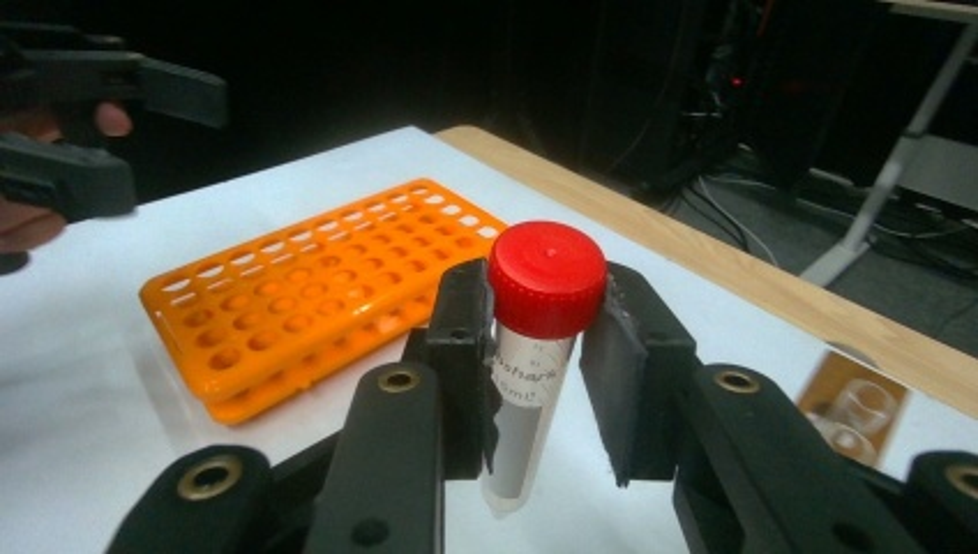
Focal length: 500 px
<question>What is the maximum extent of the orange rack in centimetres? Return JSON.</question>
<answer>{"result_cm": 23.7}</answer>
